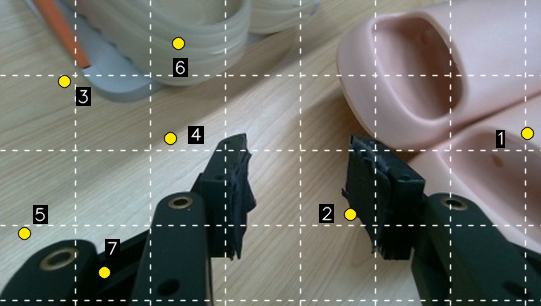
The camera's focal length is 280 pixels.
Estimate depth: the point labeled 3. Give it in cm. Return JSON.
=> {"answer_cm": 19.1}
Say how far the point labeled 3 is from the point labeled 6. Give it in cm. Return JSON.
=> {"answer_cm": 9.4}
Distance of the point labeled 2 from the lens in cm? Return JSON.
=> {"answer_cm": 20.9}
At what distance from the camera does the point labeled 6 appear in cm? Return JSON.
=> {"answer_cm": 16.4}
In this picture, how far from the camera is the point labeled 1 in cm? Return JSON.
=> {"answer_cm": 15.0}
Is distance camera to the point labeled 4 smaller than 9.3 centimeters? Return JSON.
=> {"answer": false}
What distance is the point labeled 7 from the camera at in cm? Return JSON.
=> {"answer_cm": 6.4}
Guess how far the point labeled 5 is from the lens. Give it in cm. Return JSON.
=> {"answer_cm": 15.0}
